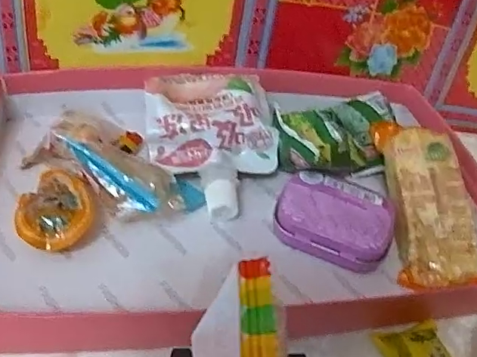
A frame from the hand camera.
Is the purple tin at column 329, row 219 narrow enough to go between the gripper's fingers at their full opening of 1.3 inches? no
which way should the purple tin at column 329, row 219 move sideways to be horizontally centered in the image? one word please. left
